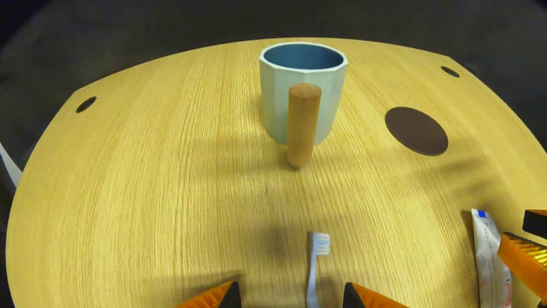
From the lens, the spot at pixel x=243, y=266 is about 0.139 m away.
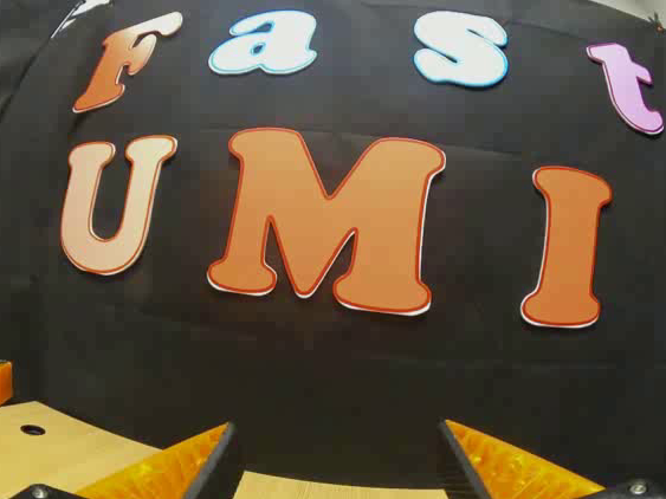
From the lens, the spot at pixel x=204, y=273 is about 0.585 m away.
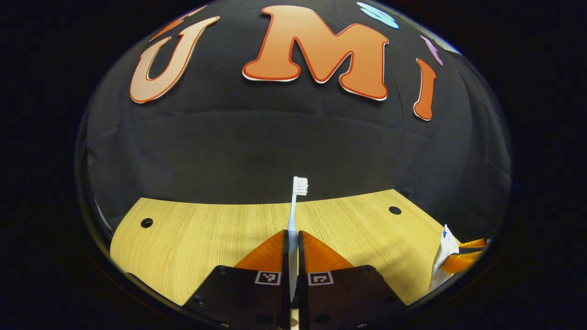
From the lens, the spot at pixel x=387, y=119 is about 0.369 m away.
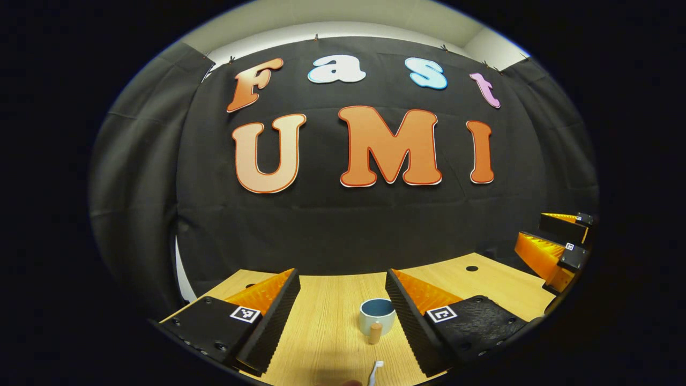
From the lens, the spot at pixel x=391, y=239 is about 0.634 m away.
